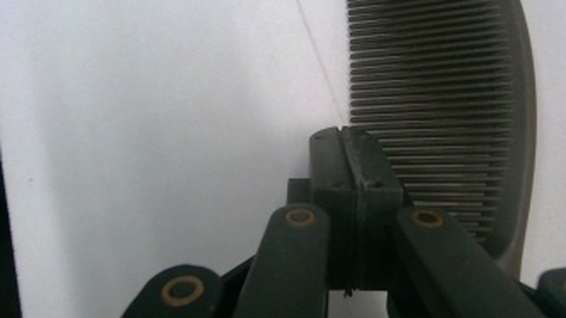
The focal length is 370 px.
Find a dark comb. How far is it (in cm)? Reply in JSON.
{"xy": [444, 85], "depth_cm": 9.8}
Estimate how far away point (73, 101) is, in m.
0.12
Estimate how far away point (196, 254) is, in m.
0.11
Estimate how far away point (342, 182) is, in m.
0.08
